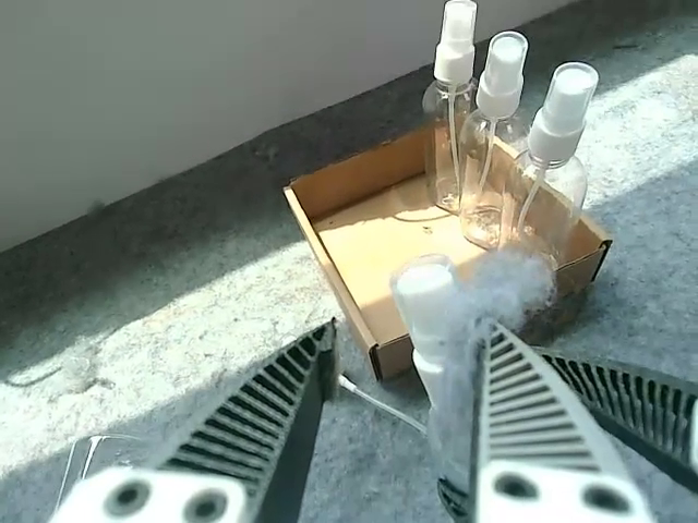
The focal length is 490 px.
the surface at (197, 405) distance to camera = 30.7cm
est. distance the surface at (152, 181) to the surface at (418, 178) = 24.0cm
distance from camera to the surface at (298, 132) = 46.1cm
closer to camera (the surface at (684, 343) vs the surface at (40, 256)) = the surface at (684, 343)
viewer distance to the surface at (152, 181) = 44.8cm
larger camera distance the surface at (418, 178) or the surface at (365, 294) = the surface at (418, 178)
